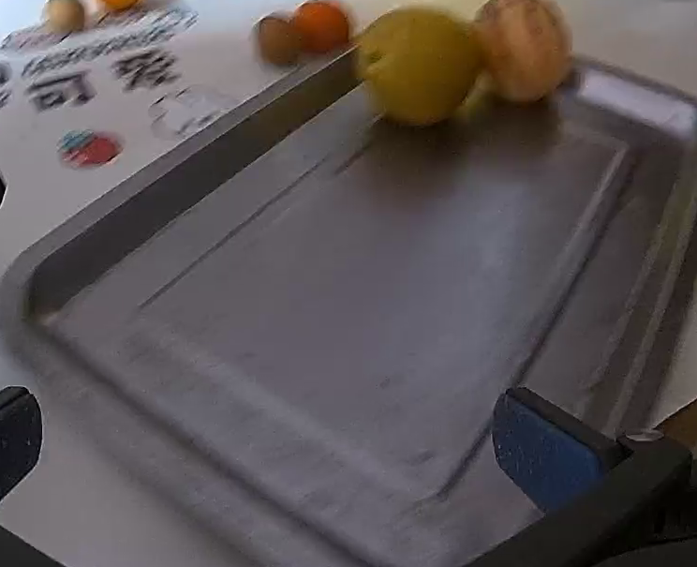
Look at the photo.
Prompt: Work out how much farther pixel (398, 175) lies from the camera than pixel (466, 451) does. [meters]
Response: Approx. 0.09 m.

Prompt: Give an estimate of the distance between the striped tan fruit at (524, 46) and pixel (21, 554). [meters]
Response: Approx. 0.31 m.

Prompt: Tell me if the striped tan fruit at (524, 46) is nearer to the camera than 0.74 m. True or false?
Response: True.

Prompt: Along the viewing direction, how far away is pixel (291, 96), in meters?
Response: Approx. 0.32 m.

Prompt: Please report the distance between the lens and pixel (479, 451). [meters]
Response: Approx. 0.21 m.

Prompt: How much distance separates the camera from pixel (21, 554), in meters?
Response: Approx. 0.06 m.

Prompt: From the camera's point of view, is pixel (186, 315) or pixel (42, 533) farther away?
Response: Pixel (186, 315).

